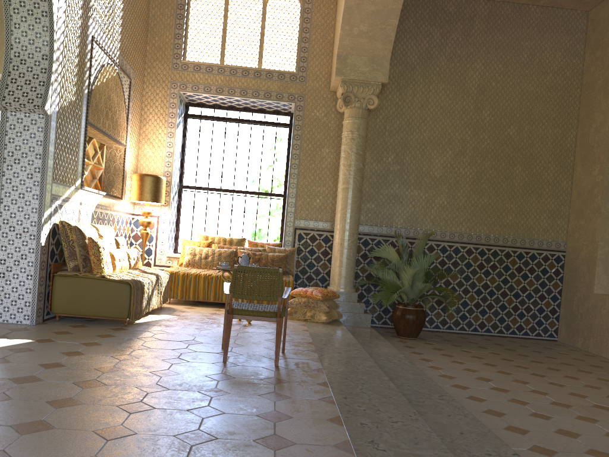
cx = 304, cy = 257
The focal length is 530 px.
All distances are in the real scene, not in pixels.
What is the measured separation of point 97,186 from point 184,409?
760 centimetres

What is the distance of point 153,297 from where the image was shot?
957cm

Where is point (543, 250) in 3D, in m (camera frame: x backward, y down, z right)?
(-13.33, -0.20, 6.04)

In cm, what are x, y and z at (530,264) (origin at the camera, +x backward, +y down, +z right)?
(-1333, 17, 571)

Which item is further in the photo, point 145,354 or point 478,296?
point 478,296

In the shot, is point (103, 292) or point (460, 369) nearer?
point (103, 292)

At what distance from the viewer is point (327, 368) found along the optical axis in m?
6.65

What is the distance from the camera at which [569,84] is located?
1326cm

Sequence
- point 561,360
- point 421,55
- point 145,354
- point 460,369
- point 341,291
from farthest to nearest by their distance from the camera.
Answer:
point 421,55 → point 341,291 → point 561,360 → point 460,369 → point 145,354

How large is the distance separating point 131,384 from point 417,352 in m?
6.40

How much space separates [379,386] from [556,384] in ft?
13.6

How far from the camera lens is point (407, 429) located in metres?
4.58

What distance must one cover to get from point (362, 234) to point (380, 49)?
4.28 metres

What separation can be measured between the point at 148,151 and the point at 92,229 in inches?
170

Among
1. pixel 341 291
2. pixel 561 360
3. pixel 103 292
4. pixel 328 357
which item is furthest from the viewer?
pixel 341 291

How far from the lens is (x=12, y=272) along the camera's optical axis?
7.75 metres

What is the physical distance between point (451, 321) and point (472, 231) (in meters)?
2.33

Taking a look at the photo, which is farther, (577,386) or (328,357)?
(577,386)

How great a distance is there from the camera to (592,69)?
12849 millimetres

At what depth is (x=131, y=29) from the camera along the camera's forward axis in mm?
11342

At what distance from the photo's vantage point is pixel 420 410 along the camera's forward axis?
5.80 m

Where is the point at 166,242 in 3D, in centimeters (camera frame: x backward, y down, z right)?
(-1280, -38, -335)

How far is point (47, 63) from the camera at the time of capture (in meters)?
7.66
